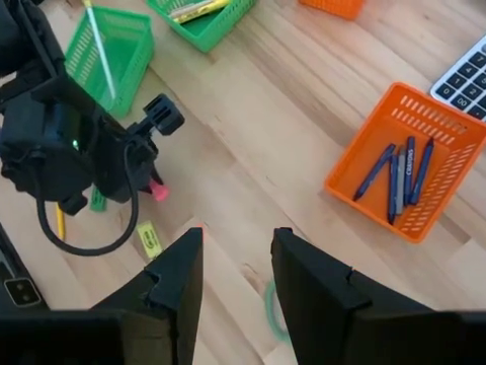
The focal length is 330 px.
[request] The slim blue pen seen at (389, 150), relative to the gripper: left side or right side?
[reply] right
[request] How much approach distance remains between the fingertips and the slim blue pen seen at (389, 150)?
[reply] 0.300 metres
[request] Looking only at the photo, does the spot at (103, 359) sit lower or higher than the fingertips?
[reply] lower
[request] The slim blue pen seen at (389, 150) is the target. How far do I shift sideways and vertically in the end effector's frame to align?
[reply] right 0.211 metres, down 0.047 metres
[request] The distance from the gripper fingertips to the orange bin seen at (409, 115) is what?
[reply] 0.386 metres
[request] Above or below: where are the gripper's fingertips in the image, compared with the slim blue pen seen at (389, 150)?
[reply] below
